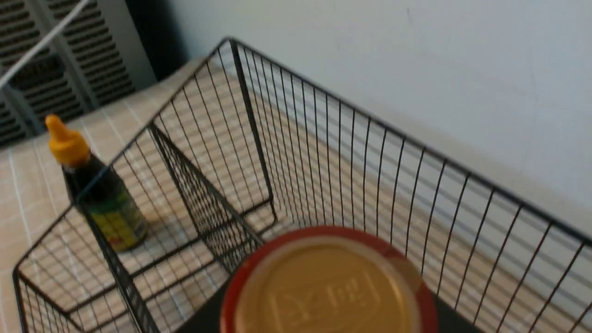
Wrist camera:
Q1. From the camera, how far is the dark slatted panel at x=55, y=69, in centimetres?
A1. 72.1 centimetres

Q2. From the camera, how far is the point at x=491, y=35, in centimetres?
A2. 32.6 centimetres

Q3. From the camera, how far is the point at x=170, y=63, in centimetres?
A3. 99.0 centimetres

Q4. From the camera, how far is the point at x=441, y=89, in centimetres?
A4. 39.7 centimetres

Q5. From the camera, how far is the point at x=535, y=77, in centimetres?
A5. 31.3 centimetres

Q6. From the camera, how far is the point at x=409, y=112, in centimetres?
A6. 45.1 centimetres

